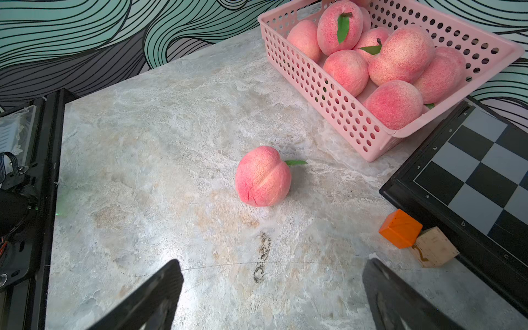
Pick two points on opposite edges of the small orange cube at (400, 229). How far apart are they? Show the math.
Real size ≈ 3.7 cm
Edges: (391, 242), (410, 216)
Size in the image = √((410 - 391)² + (242 - 216)²) = 32 px
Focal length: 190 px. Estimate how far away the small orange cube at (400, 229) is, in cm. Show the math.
Depth = focal length × real size / size in the image = 190 × 3.7 / 32 = 22.0 cm
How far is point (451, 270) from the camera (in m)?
0.213
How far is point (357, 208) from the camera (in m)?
0.259
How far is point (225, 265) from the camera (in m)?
0.239
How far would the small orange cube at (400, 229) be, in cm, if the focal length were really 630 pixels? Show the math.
Depth = focal length × real size / size in the image = 630 × 3.7 / 32 = 72.8 cm
